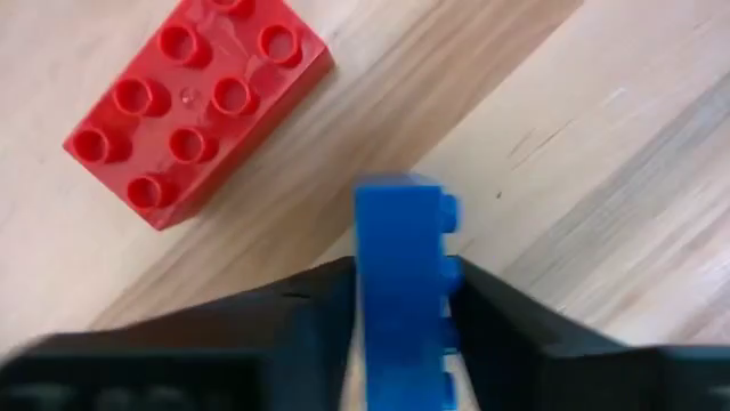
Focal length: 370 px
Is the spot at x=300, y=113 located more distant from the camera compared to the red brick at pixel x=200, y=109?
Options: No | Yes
Yes
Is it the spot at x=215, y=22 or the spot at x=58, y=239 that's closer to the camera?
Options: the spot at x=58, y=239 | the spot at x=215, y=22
the spot at x=215, y=22
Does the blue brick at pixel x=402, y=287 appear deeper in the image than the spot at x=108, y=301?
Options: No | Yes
No
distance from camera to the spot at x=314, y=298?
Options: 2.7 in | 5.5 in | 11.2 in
2.7 in
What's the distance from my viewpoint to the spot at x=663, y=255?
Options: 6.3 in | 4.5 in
4.5 in
